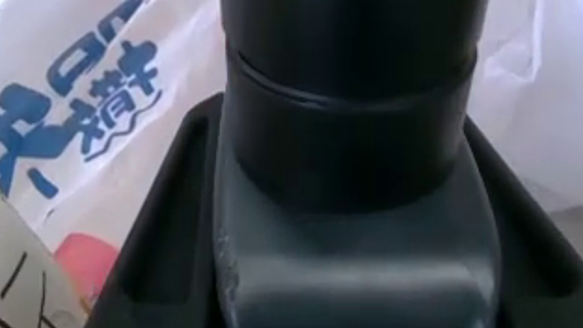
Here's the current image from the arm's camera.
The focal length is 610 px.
Q: how far apart point (351, 12) and point (518, 131)
Answer in cm. Leave out the unit.
A: 13.5
Q: Compare point (41, 12) with point (518, 131): which one is closer to the camera?
A: point (41, 12)
Q: Of point (99, 120) and point (338, 99), which lies nearer to the camera?
A: point (338, 99)
Q: Of point (351, 12) and point (179, 103), which sits deeper in the scene?
A: point (179, 103)
Q: How far into the scene is point (501, 123), counting from the camera? Answer in cm. Leave out the unit.
A: 18.5
Q: How much is the distance from point (338, 99) to point (179, 103)? Answer in cm. Leave out the unit.
A: 13.3
